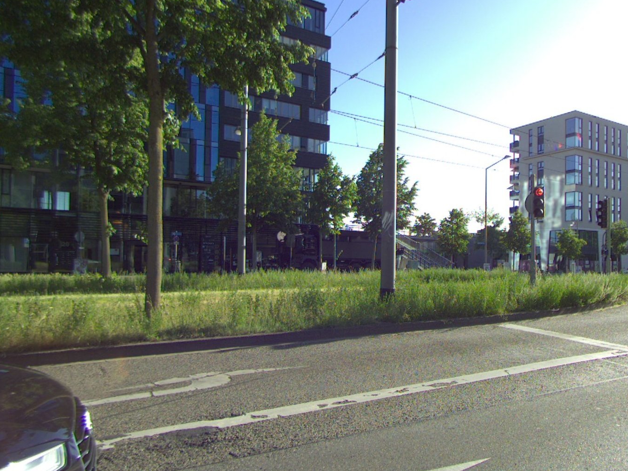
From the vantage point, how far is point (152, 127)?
7710 mm

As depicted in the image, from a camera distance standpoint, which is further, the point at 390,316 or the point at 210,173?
the point at 210,173

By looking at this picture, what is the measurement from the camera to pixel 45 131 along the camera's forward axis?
53.8 ft

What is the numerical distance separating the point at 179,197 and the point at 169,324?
45230 millimetres

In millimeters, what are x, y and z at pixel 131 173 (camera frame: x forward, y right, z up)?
(16733, -6401, 2104)

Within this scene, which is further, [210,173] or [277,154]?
[277,154]

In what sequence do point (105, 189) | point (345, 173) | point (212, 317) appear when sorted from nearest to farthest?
1. point (212, 317)
2. point (105, 189)
3. point (345, 173)

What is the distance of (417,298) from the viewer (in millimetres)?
9827

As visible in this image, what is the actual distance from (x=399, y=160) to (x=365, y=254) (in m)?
8.19

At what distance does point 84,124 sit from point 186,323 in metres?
11.6

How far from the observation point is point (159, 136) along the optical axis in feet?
26.5

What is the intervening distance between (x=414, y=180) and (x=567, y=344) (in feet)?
97.4

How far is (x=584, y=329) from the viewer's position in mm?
8613

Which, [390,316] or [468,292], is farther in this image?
[468,292]

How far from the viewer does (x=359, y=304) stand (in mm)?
9032

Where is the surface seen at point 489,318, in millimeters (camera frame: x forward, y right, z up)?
(9686, 3844, -1738)

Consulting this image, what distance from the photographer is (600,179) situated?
74507 millimetres

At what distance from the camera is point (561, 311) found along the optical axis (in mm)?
11238

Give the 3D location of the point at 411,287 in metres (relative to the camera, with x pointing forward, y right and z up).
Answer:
(9.94, 2.17, -1.11)

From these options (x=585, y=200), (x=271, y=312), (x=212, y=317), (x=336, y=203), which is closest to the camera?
(x=212, y=317)

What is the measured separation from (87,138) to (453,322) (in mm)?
13350

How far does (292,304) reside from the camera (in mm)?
9740

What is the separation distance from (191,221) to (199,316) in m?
37.5
